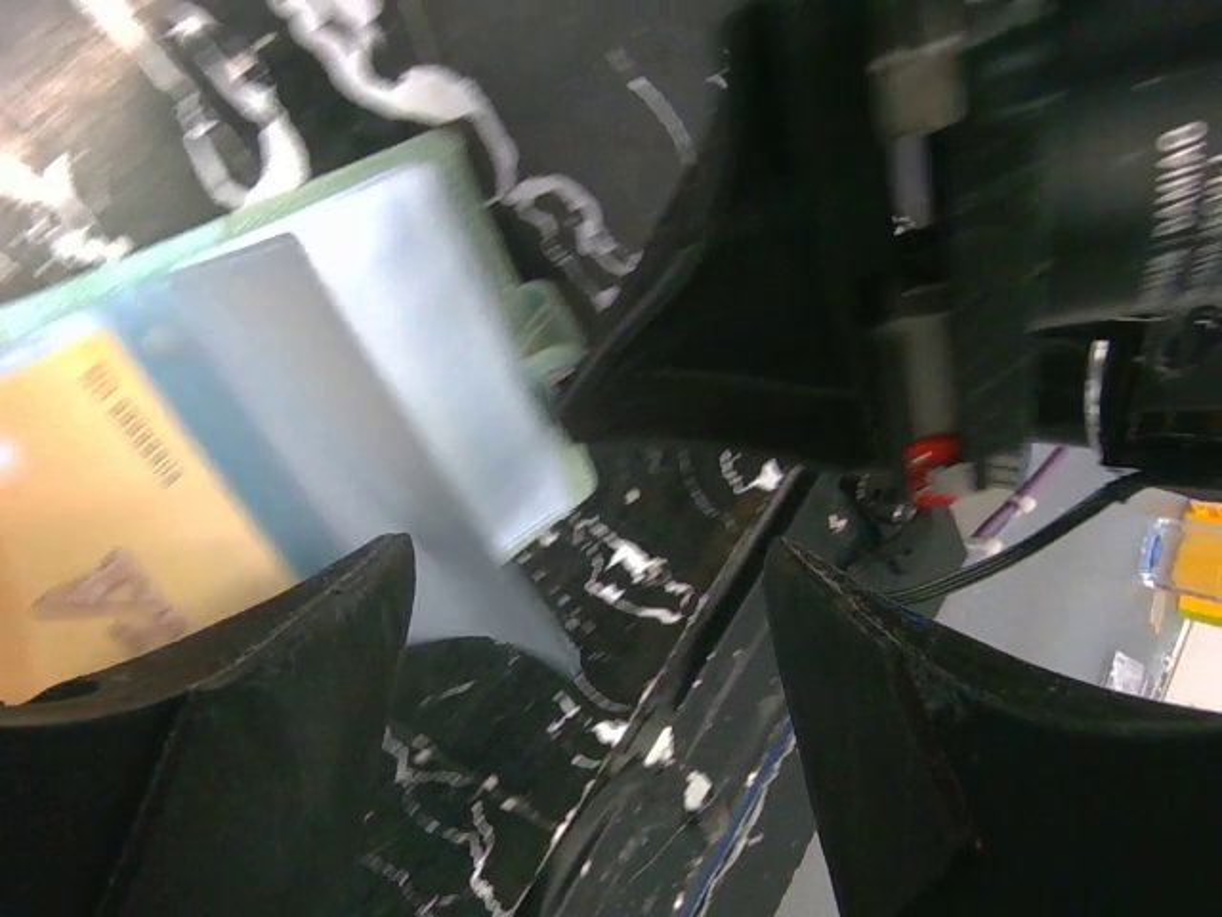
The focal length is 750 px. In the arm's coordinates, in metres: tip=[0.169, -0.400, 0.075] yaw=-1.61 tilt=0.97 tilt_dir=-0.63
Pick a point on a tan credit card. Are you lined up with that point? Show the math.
Tan credit card: pixel (128, 545)
Going straight down, the gripper lands at: (461, 517)
Error right in the picture ≈ -0.073 m
Error up in the picture ≈ 0.003 m
Picture right, in the arm's axes = (cos(yaw), sin(yaw)) = (cos(-1.61), sin(-1.61)) = (-0.039, -0.999)
Picture up, in the arm's axes = (-sin(yaw), cos(yaw)) = (0.999, -0.039)
Move = error right * picture right + error up * picture up = -0.073 * (-0.039, -0.999) + 0.003 * (0.999, -0.039) = (0.006, 0.073) m
Target = tip + move = (0.169, -0.400) + (0.006, 0.073) = (0.175, -0.327) m
Distance to move = sqrt(0.006^2 + 0.073^2) = 0.073 m
Lined up (within 0.02 m)? 0.073 >= 0.02, so no
